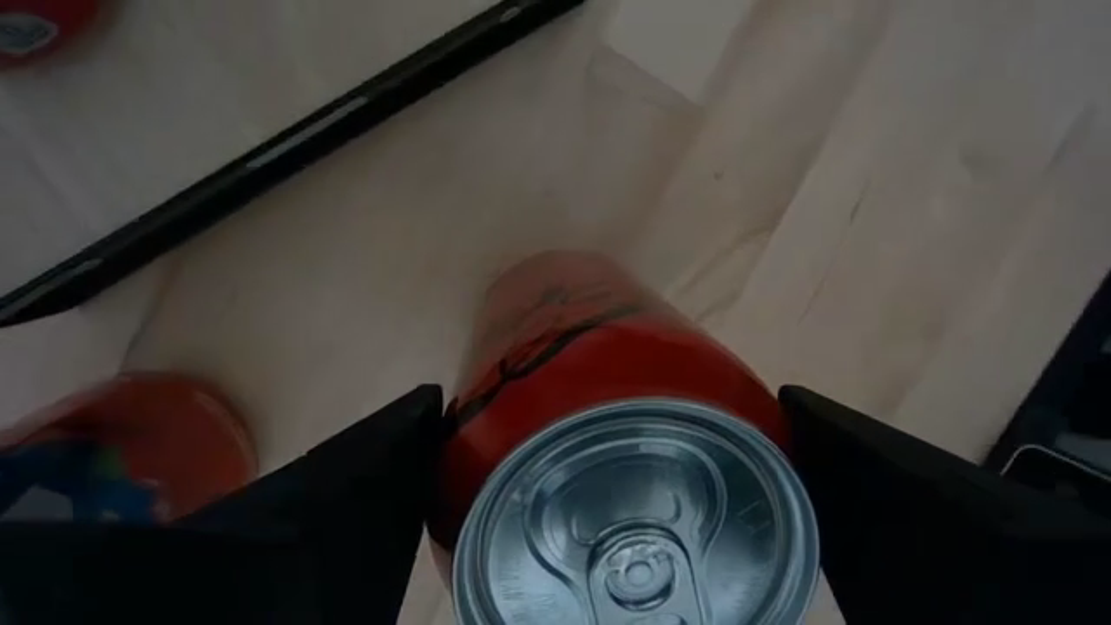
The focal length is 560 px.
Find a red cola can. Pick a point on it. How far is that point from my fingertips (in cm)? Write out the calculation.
Where the fingertips would meet: at (611, 416), depth ≈ 11.0 cm
Red cola can: at (618, 486), depth ≈ 8.7 cm
Forward = object depth - fingertip depth = 8.7 - 11.0 = -2.3 cm
Right of the fingertips ≈ -0.1 cm
Down from the fingertips ≈ 0.7 cm
Total distance = √(forward² + right² + down²) = √((-2.3)² + (-0.1)² + 0.7²) = 2.4 cm
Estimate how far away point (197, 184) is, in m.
0.178
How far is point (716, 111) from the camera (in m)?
0.201
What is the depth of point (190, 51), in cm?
17.0
